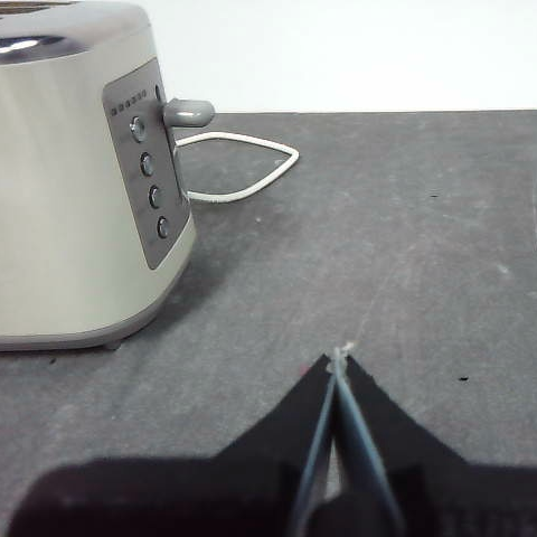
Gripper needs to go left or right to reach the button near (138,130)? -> left
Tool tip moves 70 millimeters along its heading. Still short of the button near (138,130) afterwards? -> yes
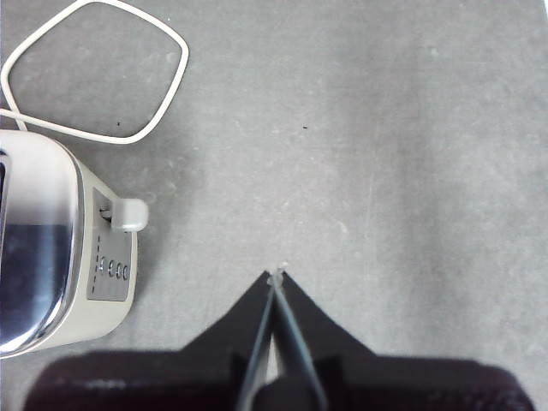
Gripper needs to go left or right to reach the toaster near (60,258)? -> left
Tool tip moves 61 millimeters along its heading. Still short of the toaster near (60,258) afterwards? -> yes
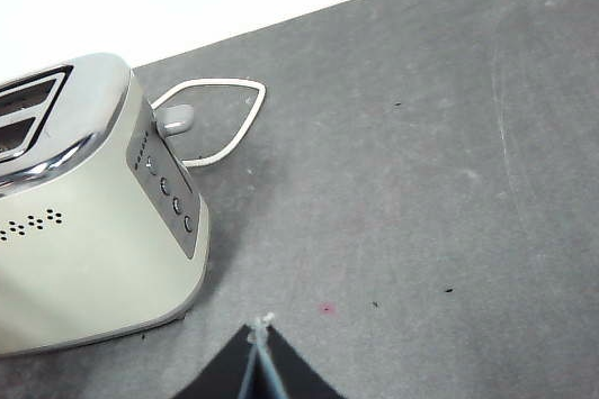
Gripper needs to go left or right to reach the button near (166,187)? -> left
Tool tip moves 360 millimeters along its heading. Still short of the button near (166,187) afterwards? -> no
